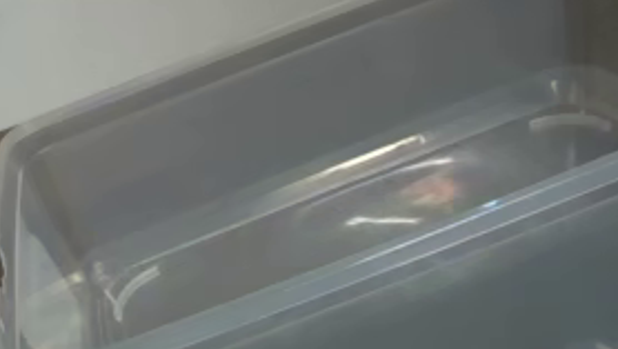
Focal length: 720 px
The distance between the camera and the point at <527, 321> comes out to 264 millimeters.
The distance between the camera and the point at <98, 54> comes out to 595 millimeters.
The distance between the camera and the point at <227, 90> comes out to 368 millimeters.
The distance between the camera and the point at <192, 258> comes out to 390 millimeters.
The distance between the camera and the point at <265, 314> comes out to 209 millimeters.
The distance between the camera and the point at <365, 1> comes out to 381 millimeters.
